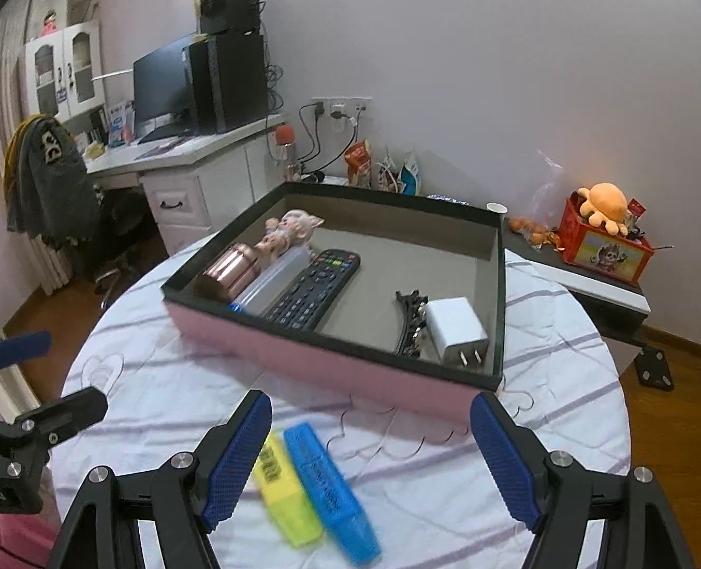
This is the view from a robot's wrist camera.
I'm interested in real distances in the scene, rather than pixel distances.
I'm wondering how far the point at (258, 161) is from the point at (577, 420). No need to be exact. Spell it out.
One thousand two hundred sixteen millimetres

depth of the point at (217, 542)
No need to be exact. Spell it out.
One hundred thirty-eight millimetres

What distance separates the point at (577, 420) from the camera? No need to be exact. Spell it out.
One hundred eighty-nine millimetres

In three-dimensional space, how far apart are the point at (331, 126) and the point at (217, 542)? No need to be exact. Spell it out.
One thousand two hundred seventy-six millimetres

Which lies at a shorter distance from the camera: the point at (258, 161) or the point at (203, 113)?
The point at (203, 113)

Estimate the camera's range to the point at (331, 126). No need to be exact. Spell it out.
One thousand one hundred forty-eight millimetres

